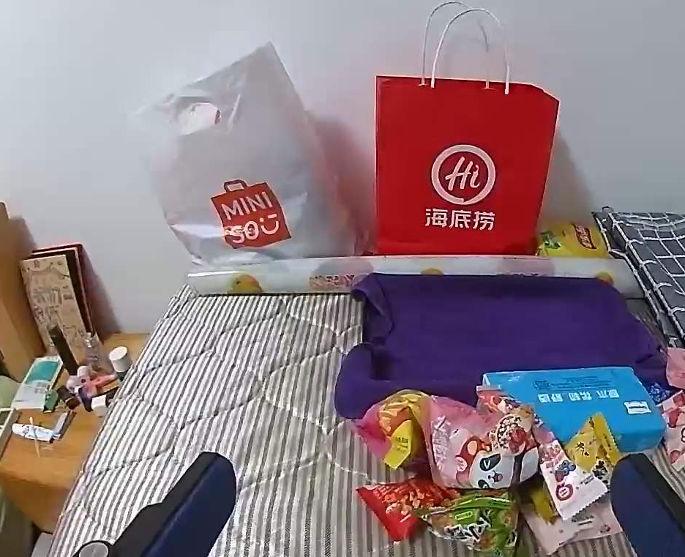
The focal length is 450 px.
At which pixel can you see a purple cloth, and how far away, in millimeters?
(491, 339), 496 millimeters

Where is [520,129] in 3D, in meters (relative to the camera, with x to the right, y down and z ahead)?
(0.218, -0.195, 0.520)

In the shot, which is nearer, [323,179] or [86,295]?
[323,179]

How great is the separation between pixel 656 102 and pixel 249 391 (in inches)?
29.54

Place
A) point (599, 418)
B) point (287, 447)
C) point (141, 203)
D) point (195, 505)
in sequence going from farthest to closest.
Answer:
point (141, 203), point (287, 447), point (599, 418), point (195, 505)

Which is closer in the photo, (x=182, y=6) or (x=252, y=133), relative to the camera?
(x=252, y=133)

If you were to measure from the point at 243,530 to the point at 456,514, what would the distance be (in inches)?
6.60

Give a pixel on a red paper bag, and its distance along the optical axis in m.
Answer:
(465, 163), 0.558 m

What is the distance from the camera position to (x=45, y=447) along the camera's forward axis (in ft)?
1.950

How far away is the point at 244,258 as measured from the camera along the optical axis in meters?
0.609

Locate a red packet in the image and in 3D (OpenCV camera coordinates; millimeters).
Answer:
(399, 504), at (38, 164, 297)

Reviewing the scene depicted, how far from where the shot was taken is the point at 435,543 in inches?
11.35

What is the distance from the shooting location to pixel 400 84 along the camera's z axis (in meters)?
0.525

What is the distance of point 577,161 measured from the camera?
0.648 m

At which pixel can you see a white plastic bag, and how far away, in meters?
(233, 171), 0.543 meters

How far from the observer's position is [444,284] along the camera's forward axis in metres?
0.568

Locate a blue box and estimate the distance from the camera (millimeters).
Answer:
[578,405], 323 millimeters

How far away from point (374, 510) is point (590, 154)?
0.638 meters

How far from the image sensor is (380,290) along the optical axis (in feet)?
1.829

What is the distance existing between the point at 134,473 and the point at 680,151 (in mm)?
919

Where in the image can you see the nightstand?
(43, 449)

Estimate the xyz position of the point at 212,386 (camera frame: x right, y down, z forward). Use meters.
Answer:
(-0.144, 0.112, 0.466)

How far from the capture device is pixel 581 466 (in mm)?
274
